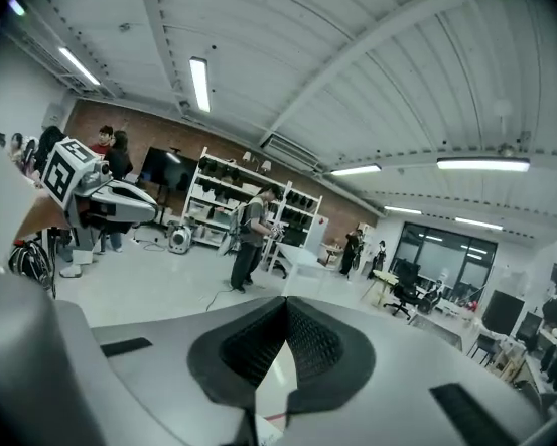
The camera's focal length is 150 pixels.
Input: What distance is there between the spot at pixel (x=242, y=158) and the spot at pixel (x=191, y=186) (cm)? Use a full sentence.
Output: From the spot at pixel (x=242, y=158) to the spot at pixel (x=191, y=186) it is 150.7 centimetres.
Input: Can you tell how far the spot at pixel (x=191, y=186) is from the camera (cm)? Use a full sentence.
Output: The camera is separated from the spot at pixel (x=191, y=186) by 315.0 centimetres.
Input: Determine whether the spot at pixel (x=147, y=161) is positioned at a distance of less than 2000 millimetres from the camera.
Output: no
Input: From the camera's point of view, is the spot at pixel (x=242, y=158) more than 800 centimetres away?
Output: no
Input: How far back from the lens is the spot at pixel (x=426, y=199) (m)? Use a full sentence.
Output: In this image, the depth of the spot at pixel (x=426, y=199) is roughly 3.131 metres.
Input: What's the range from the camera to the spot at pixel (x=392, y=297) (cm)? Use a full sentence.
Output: From the lens, the spot at pixel (x=392, y=297) is about 321.2 centimetres away.
